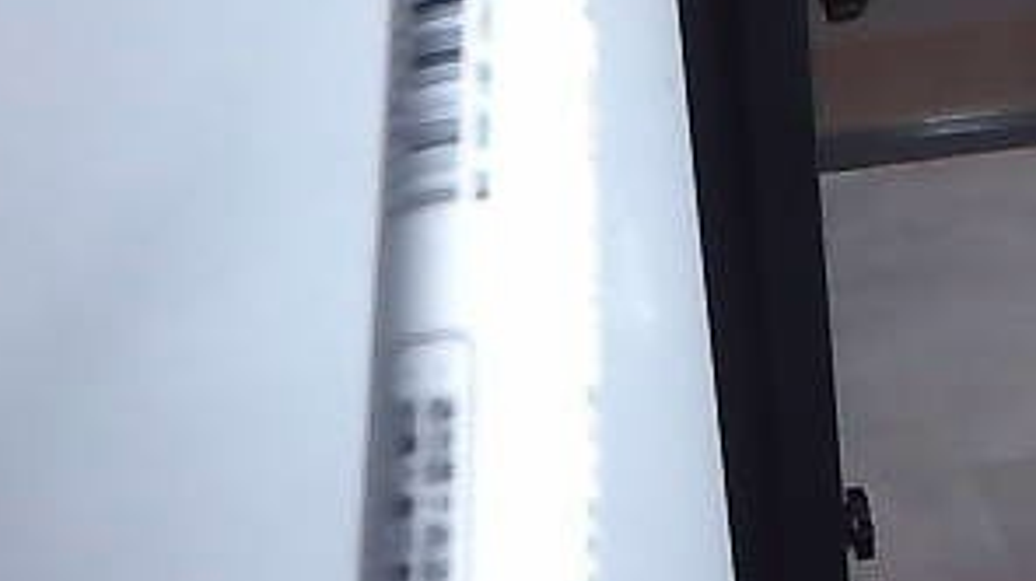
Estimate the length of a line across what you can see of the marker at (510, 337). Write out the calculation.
True span ≈ 1.4 cm
Endpoints: (376, 330), (596, 342)
Apparent span = √((596 − 376)² + (342 − 330)²) = 220 px
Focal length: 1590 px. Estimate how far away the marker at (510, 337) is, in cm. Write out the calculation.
Distance = focal length × true span / apparent span = 1590 × 1.4 / 220 = 10.1 cm
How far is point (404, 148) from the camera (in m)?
0.107
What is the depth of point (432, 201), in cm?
10.4
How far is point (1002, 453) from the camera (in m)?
2.249
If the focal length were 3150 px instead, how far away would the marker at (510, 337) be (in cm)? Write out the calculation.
Distance = focal length × true span / apparent span = 3150 × 1.4 / 220 = 20.0 cm
